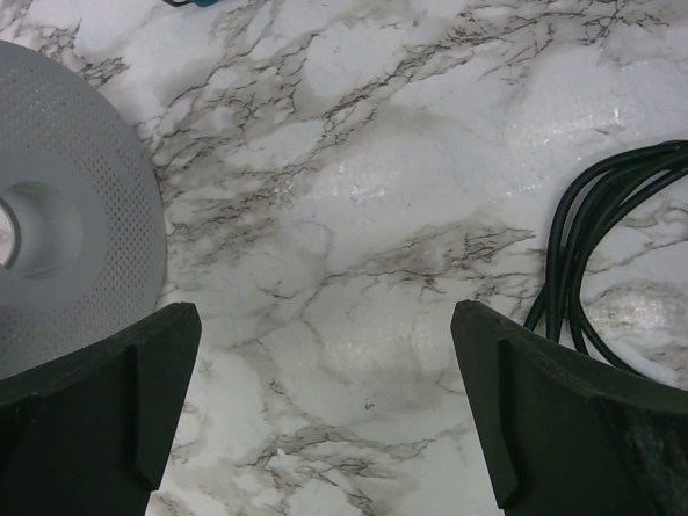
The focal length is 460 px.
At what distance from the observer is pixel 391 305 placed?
0.296 m

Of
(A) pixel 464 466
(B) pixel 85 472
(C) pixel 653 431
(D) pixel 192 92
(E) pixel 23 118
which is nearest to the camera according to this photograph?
(C) pixel 653 431

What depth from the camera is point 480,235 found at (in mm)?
272

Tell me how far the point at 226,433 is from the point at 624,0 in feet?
1.244

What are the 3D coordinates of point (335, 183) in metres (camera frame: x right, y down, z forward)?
(-0.005, -0.048, 0.297)

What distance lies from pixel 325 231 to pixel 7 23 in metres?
0.323

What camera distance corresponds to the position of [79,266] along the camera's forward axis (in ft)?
0.896

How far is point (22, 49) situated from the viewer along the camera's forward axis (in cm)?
24.0

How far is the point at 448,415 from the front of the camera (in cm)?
29.4

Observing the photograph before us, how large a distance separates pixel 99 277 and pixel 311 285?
0.135 metres

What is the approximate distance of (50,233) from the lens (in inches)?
10.43

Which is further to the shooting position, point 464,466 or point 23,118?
point 464,466

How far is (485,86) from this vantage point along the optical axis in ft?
0.851

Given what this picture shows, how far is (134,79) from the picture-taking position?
0.335 m

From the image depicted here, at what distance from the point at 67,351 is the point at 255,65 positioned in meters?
0.214

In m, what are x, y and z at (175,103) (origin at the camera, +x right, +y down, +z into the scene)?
(-0.122, -0.112, 0.327)

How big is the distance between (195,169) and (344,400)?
0.196 m

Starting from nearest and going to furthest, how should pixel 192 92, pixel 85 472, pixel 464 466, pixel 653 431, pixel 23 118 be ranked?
pixel 653 431
pixel 85 472
pixel 23 118
pixel 464 466
pixel 192 92

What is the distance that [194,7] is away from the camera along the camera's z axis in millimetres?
311

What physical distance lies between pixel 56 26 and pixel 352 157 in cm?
26.7

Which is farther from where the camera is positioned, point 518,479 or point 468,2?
point 468,2

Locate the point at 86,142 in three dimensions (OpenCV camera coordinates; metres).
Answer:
(-0.159, -0.072, 0.278)

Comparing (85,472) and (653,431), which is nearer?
(653,431)
